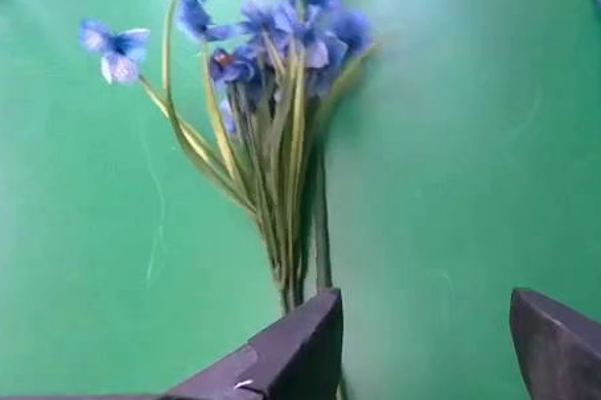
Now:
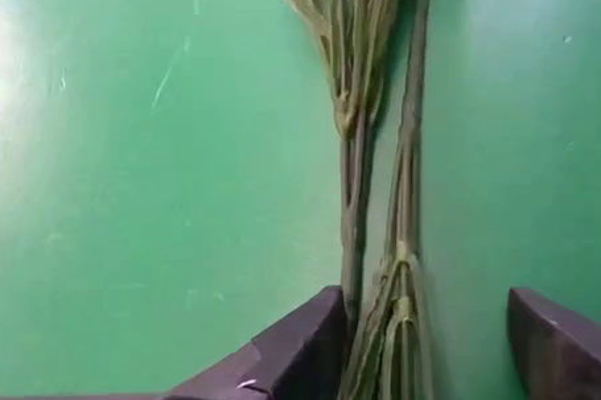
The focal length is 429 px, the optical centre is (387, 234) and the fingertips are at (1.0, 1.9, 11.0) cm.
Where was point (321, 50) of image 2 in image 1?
[258, 230]
